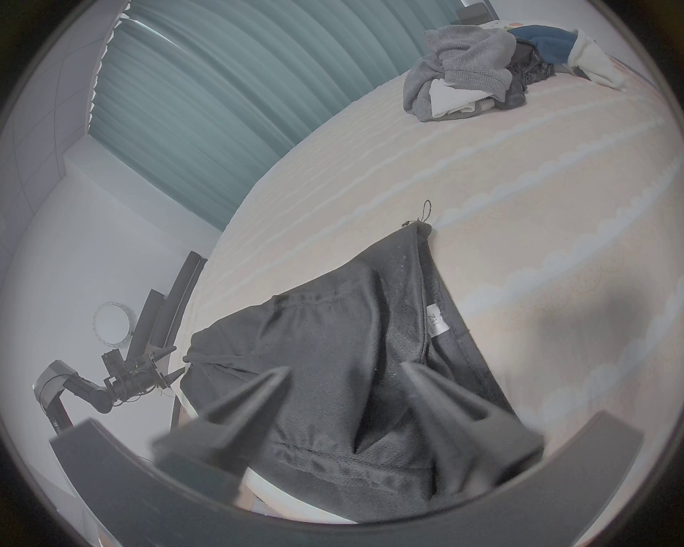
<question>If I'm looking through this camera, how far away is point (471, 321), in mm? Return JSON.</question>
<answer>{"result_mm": 101}</answer>
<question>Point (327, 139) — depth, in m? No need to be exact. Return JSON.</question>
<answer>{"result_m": 0.57}</answer>
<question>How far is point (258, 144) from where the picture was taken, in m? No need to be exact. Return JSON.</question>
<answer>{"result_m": 1.32}</answer>
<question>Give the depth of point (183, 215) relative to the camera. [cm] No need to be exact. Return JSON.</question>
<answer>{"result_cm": 184}</answer>
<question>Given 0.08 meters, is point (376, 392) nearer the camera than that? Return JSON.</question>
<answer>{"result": false}</answer>
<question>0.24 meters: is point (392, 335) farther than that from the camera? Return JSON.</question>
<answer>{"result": false}</answer>
